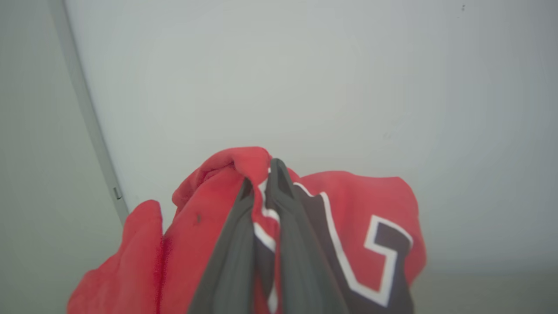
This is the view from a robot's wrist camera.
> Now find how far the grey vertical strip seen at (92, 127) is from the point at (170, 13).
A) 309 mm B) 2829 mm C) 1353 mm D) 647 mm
A
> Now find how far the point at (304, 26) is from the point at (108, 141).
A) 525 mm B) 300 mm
A
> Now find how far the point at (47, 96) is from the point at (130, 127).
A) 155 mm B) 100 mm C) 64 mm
A
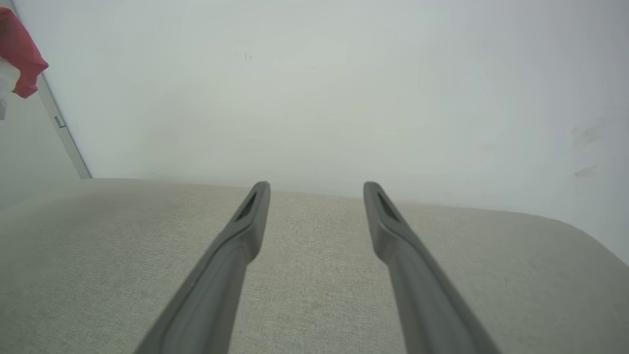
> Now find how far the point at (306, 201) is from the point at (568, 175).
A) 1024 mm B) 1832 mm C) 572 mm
C
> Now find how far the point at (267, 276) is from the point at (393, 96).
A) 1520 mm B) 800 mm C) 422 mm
C
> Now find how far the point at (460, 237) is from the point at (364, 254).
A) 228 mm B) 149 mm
B
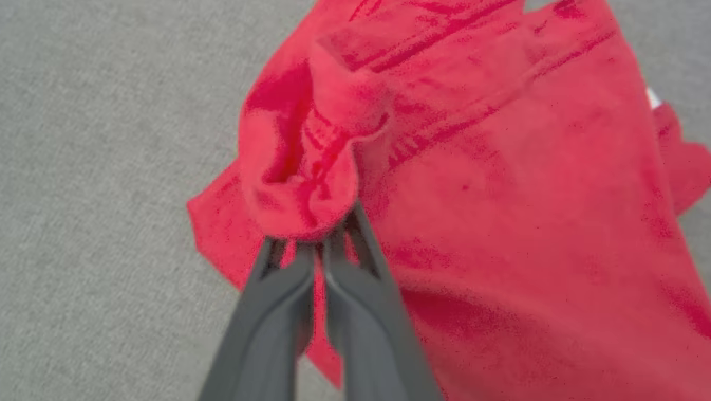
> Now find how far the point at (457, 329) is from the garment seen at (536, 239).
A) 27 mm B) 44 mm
B
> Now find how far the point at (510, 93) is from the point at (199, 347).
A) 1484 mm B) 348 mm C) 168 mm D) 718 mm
C
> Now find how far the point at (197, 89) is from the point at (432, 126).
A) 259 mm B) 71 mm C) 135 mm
C
